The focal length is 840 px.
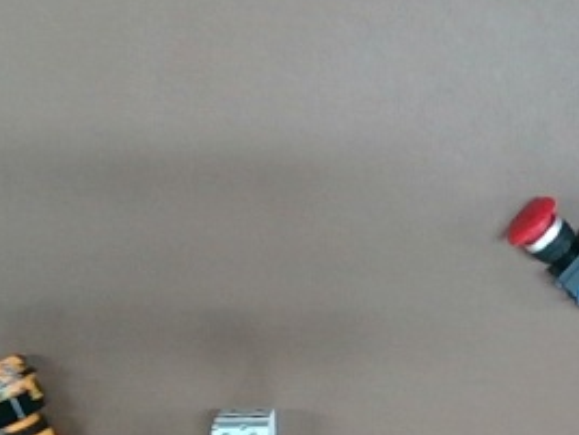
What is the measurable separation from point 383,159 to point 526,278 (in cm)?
12.1

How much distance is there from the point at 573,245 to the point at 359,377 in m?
0.16

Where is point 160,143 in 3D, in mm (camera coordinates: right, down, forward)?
(-79, -45, 543)

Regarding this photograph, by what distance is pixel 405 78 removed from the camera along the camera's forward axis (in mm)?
525

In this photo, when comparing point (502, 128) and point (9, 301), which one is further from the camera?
point (9, 301)

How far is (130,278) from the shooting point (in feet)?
1.82

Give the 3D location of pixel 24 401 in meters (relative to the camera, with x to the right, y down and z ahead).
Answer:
(-0.168, 0.118, 0.543)

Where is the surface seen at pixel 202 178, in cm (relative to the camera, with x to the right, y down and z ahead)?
(-5.4, -2.3, 54.3)

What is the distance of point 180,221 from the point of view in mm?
548

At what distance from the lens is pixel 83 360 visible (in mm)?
564

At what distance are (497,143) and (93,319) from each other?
0.935 ft

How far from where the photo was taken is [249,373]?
1.825 ft

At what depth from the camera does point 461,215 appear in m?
0.53

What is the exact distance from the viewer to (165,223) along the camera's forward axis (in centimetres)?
54.9

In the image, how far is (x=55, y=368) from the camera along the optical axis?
56.7 centimetres

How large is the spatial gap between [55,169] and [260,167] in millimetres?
129

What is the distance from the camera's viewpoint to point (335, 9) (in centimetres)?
52.4

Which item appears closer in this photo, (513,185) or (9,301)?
(513,185)

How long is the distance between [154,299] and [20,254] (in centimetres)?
9.0

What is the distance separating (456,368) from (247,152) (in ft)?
0.64
